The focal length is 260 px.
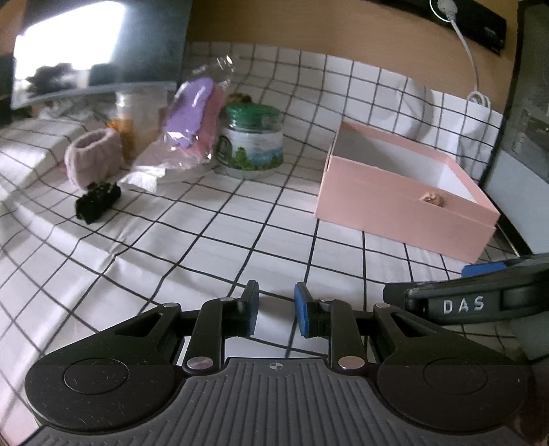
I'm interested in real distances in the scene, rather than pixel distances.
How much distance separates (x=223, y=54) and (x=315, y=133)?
0.26 metres

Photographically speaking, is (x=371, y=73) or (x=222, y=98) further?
(x=371, y=73)

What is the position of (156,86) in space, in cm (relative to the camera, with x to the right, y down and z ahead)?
(-18.8, -22.8, 33.4)

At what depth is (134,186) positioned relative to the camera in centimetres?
27.5

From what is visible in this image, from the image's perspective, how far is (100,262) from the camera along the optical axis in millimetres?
171

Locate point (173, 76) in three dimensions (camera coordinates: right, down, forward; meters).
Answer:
(-0.157, -0.237, 0.325)

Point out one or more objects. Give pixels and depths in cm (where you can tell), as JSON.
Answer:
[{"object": "pink open box", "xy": [394, 202], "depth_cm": 23.8}, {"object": "white cable", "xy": [475, 82]}, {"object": "clear container", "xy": [125, 116]}, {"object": "green-lidded jar", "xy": [252, 140], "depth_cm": 28.7}]

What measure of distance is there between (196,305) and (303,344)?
75 mm

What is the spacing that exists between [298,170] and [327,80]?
0.21 metres

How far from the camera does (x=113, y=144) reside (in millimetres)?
270

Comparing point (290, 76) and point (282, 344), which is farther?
point (290, 76)

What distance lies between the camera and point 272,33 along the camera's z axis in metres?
0.37

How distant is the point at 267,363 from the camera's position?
62 mm

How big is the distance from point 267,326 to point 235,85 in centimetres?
41.0

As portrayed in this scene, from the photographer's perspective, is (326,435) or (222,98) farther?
(222,98)

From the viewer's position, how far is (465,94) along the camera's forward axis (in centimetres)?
32.3

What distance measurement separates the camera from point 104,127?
0.34 meters

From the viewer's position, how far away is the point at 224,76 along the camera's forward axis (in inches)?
11.67
